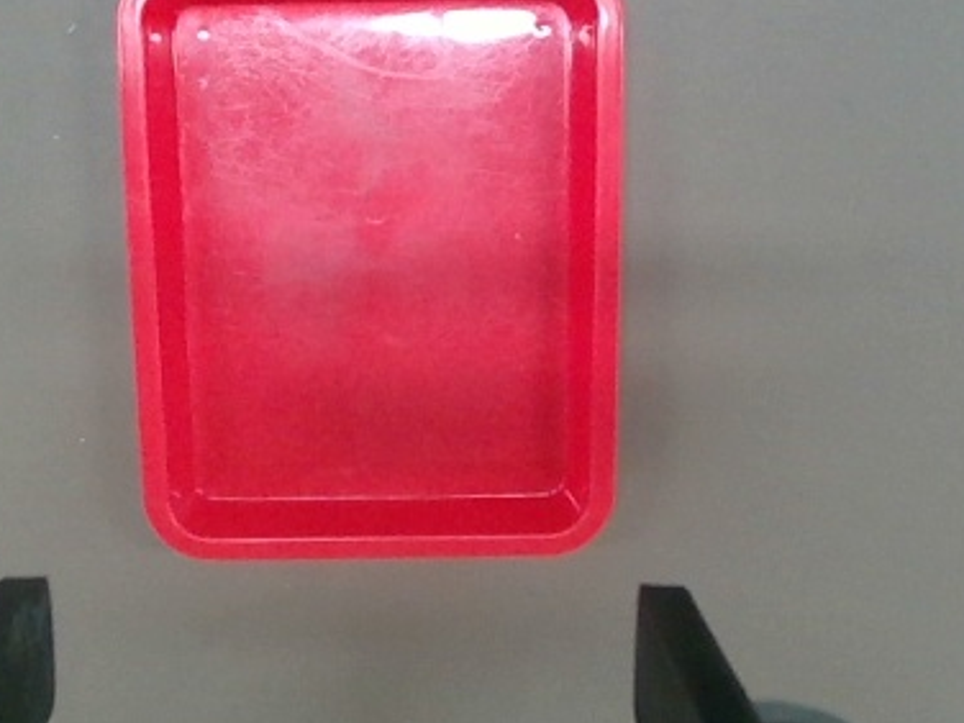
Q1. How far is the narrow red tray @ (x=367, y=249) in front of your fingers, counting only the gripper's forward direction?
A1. 0.401 m

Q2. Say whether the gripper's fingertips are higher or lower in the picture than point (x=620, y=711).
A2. higher

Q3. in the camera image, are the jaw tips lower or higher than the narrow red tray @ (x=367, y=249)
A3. lower

